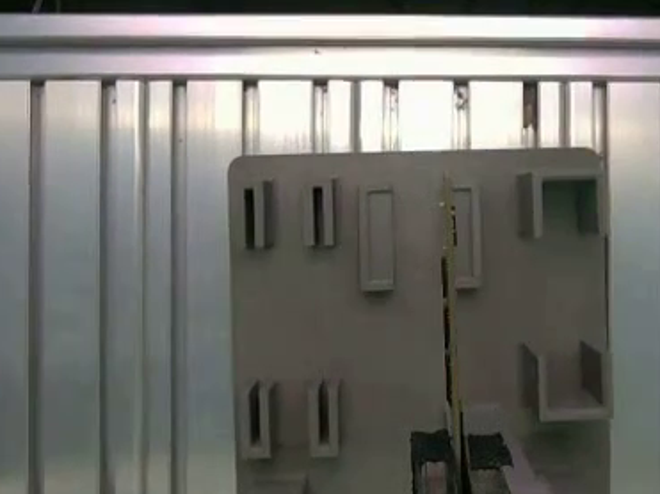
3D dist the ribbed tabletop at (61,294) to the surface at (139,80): 12.8 cm
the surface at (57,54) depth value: 40.9 cm
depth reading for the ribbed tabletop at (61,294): 41.8 cm
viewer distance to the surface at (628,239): 38.4 cm
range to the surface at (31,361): 42.1 cm
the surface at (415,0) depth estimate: 119.9 cm
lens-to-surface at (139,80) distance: 40.7 cm
